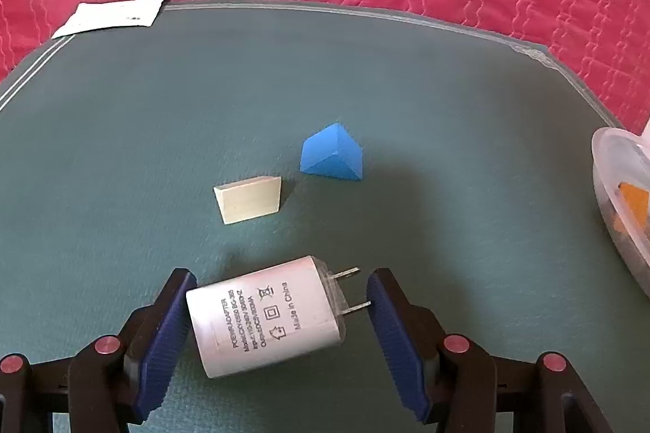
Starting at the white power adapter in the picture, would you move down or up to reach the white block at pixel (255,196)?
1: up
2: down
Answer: 1
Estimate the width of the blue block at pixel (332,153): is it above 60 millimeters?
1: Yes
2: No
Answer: 2
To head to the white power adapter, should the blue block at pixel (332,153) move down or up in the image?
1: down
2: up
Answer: 1
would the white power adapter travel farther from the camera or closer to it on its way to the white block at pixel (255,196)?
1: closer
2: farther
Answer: 2
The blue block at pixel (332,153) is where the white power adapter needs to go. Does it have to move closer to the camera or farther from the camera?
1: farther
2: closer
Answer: 1
